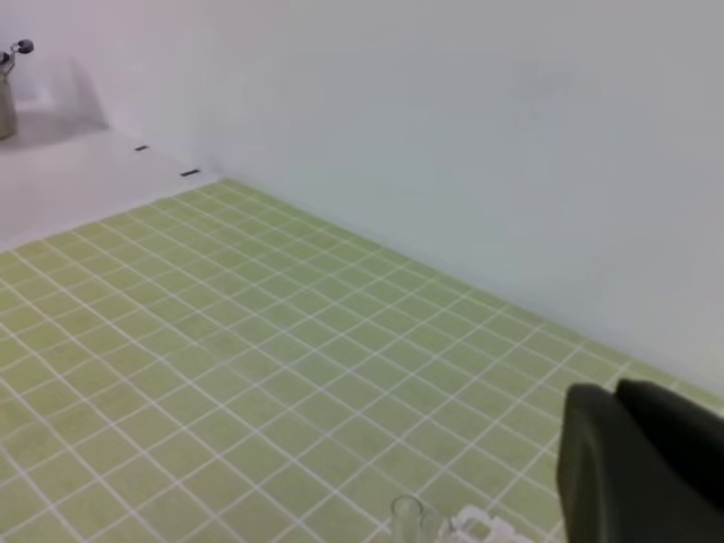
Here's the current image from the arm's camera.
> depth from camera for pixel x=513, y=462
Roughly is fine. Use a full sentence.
The distance between the camera and pixel x=513, y=462 comes out to 0.57 m.
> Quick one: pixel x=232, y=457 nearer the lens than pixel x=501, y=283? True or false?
True
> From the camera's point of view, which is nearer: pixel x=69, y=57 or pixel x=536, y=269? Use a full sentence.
Comparing pixel x=69, y=57 and pixel x=536, y=269, the smaller distance from the camera belongs to pixel x=536, y=269.
